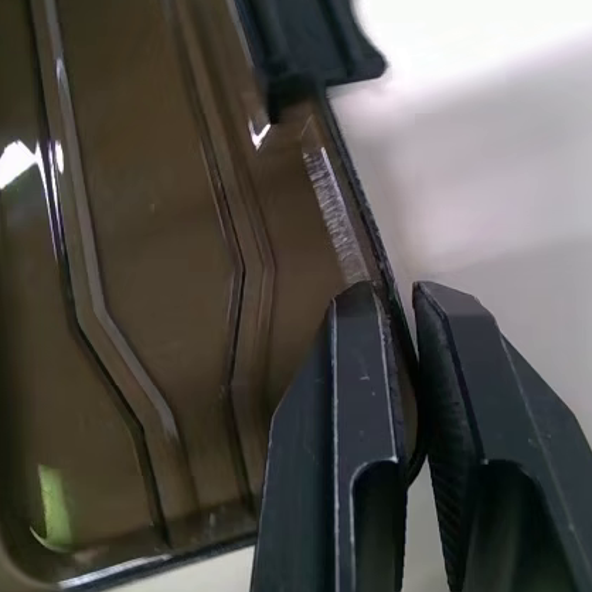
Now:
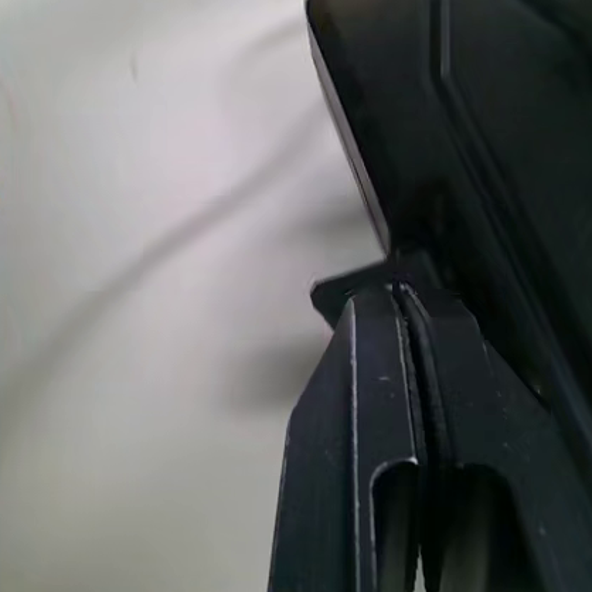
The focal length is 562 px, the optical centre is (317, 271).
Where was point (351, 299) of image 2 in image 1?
on the gripper
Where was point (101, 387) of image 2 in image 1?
out of view
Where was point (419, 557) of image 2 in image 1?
on the gripper
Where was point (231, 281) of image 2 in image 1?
out of view
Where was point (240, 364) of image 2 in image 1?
out of view
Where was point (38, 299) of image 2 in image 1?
out of view
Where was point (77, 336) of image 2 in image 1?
out of view
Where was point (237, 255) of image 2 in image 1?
out of view
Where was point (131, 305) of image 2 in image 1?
out of view
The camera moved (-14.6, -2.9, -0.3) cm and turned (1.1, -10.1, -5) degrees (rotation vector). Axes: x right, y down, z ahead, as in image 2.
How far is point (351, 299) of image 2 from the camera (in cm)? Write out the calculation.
In image 1: it moves with the camera, so can't triangulate
Estimated depth ~ 9.1 cm
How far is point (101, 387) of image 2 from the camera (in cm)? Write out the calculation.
In image 1: out of view, so can't triangulate
Estimated depth ~ 14.7 cm
